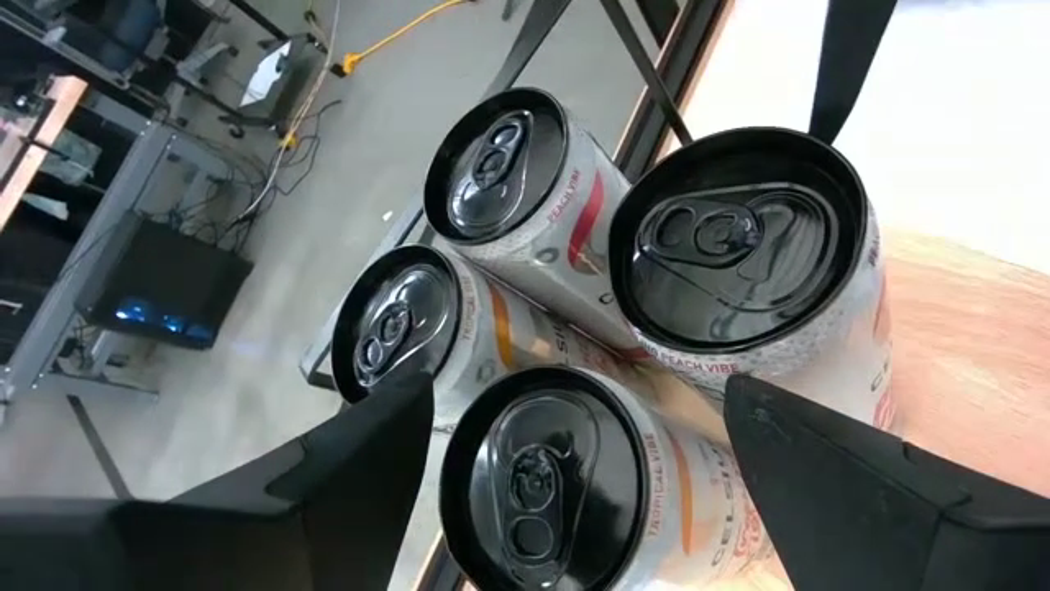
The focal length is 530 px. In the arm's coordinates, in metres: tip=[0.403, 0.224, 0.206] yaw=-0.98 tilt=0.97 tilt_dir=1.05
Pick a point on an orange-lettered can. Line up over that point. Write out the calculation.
Orange-lettered can: at (542, 478)
Where the gripper would land: (599, 404)
Error right in the image ≈ -0.014 m
Error up in the image ≈ -0.014 m
Image right, in the arm's axes = (cos(yaw), sin(yaw)) = (cos(-0.98), sin(-0.98)) = (0.557, -0.830)
Image up, in the arm's axes = (-sin(yaw), cos(yaw)) = (0.830, 0.557)
Move = error right × image right + error up × image up = -0.014 × (0.557, -0.830) + (-0.014) × (0.830, 0.557) = (-0.019, 0.004) m
New position = tip + move = (0.403, 0.224) + (-0.019, 0.004) = (0.384, 0.228) m
Length of the move = √((-0.019)² + 0.004²) = 0.019 m
Lined up before the move (within 0.02 m)? 0.019 < 0.02, so yes
